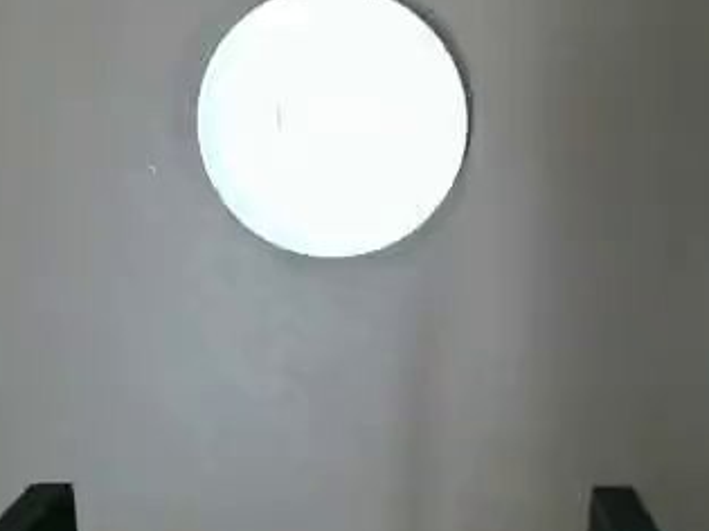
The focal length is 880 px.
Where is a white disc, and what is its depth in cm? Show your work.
Position in the image: (331, 120)
Edge pixels: (199, 121), (467, 121)
Size in pixels = 467 - 199 = 268 px
Real size ~ 18.6 cm
Depth = focal length * real size / size in pixels = 880 * 18.6 / 268 = 61.1 cm
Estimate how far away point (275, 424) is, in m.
0.64
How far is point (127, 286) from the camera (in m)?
0.64
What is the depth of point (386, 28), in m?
0.60
